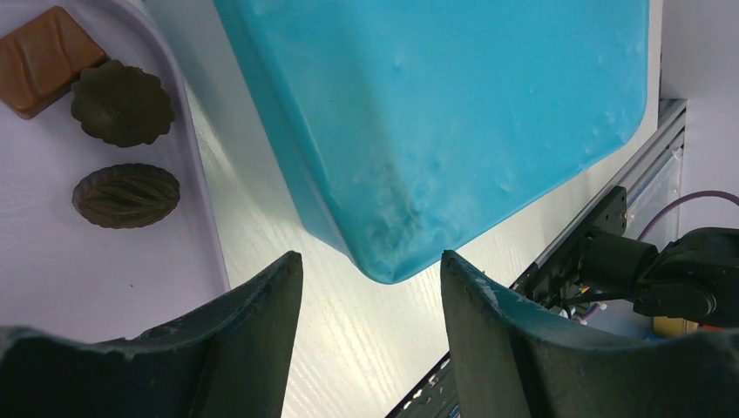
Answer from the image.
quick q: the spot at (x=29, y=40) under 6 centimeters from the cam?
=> Nope.
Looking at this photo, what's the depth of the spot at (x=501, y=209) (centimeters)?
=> 19.1
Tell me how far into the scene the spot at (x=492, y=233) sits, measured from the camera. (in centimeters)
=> 31.5
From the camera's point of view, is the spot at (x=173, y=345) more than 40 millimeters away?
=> Yep.
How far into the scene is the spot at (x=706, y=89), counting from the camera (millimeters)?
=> 511
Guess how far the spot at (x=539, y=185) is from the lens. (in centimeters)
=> 20.0
